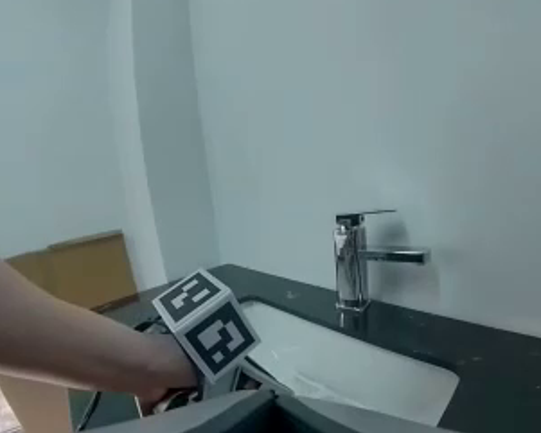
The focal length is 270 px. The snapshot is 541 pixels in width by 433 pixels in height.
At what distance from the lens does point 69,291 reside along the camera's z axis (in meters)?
0.872

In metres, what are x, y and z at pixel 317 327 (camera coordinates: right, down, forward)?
(0.082, 0.194, 0.443)

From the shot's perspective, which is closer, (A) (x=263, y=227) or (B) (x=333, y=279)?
(B) (x=333, y=279)

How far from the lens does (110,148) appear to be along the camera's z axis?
39.57 inches

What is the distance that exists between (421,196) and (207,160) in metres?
0.648

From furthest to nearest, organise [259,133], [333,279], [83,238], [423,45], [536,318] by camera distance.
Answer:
[83,238]
[259,133]
[333,279]
[423,45]
[536,318]

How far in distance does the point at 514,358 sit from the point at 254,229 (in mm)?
635

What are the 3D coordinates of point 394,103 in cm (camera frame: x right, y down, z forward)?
(19.9, -19.1, 41.5)

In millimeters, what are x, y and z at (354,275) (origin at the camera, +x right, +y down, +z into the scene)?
(145, 100, 442)

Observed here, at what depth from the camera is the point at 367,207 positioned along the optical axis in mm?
483

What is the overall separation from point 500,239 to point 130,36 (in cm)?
102.4

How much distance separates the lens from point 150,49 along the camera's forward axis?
2.465ft

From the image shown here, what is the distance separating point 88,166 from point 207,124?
0.526 metres

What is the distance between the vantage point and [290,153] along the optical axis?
1.977ft

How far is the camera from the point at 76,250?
904 mm

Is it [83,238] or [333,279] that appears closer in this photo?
[333,279]

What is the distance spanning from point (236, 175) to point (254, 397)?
0.704 m

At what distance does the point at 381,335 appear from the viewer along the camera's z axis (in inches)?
14.49

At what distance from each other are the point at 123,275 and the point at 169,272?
0.359 metres

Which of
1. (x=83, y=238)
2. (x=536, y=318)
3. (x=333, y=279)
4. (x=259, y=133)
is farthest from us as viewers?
(x=83, y=238)

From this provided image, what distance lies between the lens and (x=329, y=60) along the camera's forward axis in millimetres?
487

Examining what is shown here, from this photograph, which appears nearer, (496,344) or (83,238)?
(496,344)

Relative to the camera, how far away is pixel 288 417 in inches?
3.10
